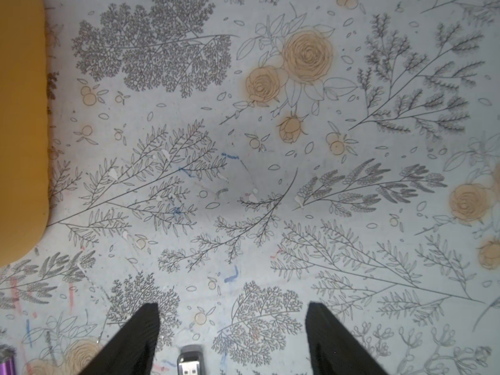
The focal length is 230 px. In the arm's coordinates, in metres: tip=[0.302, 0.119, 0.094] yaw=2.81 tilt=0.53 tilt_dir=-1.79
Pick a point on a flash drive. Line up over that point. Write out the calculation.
Flash drive: at (191, 374)
Spot straight below the gripper: (240, 263)
Gap right in the picture ≈ -0.035 m
Gap up in the picture ≈ -0.077 m
Picture right, in the arm's axes = (cos(yaw), sin(yaw)) = (cos(2.81), sin(2.81)) = (-0.946, 0.326)
Picture up, in the arm's axes = (-sin(yaw), cos(yaw)) = (-0.326, -0.946)
Move = gap right × picture right + gap up × picture up = -0.035 × (-0.946, 0.326) + (-0.077) × (-0.326, -0.946) = (0.058, 0.061) m
Target = tip + move = (0.302, 0.119) + (0.058, 0.061) = (0.360, 0.180) m
Distance to move = √(0.058² + 0.061²) = 0.084 m
Lined up already (within 0.02 m)? 0.084 ≥ 0.02, so no
